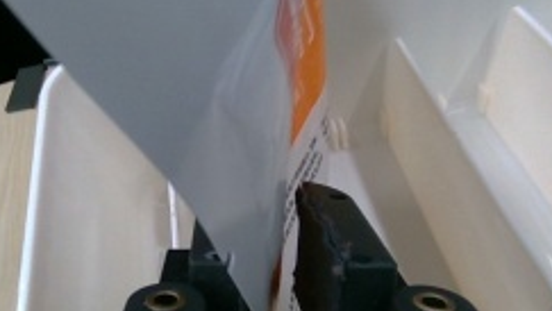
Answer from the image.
I want to know how far the surface at column 525, row 7 is from the camera.
a: 230 mm
b: 116 mm
Answer: a
I want to know how far the surface at column 500, row 173 is from the camera.
a: 242 mm
b: 393 mm
Answer: a
I want to know how far the surface at column 80, row 98 is from the camera.
a: 287 mm
b: 201 mm
Answer: b
